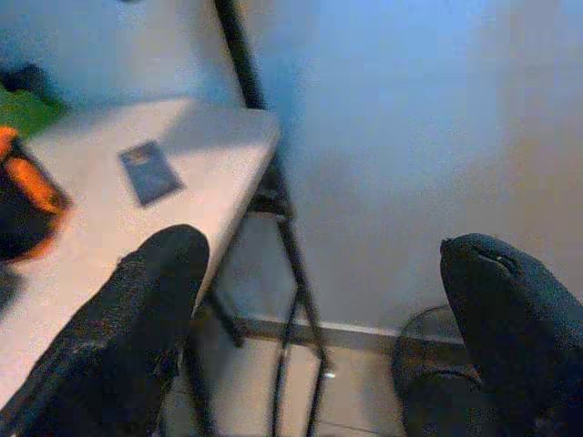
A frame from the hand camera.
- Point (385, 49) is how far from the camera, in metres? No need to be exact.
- 0.42 m
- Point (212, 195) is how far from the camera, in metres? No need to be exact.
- 0.33 m
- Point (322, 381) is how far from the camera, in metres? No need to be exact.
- 0.89 m
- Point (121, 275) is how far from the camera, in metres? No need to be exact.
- 0.07 m
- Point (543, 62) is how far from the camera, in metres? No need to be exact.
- 0.39 m
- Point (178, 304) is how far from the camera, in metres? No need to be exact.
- 0.08 m
